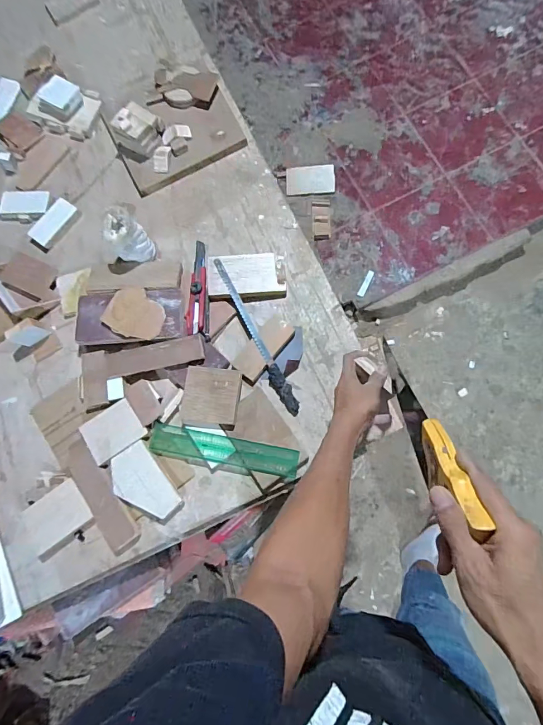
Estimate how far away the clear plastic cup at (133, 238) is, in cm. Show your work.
Endpoints: (111, 207), (149, 262)
True size ≈ 12.3 cm
Apparent size = √((149 − 111)² + (262 − 207)²) = 67 px
Focal length ≈ 390 px
Distance from the camera = focal length × true size ÷ apparent size = 390 × 12.3 ÷ 67 = 71.6 cm
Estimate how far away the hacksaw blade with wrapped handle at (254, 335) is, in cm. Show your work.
Endpoints: (212, 261), (297, 414)
True size ≈ 31.7 cm
Apparent size = √((297 − 212)² + (414 − 261)²) = 175 px
Distance from the camera = focal length × true size ÷ apparent size = 390 × 31.7 ÷ 175 = 70.6 cm
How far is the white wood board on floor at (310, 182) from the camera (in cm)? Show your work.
Endpoints: (285, 181), (335, 179)
True size ≈ 18.5 cm
Apparent size = √((335 − 285)² + (181 − 179)²) = 50 px
Distance from the camera = focal length × true size ÷ apparent size = 390 × 18.5 ÷ 50 = 144.3 cm
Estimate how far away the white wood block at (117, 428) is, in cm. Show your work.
Endpoints: (87, 448), (136, 415)
True size ≈ 10.3 cm
Apparent size = √((136 − 87)² + (448 − 415)²) = 59 px
Distance from the camera = focal length × true size ÷ apparent size = 390 × 10.3 ÷ 59 = 68.1 cm
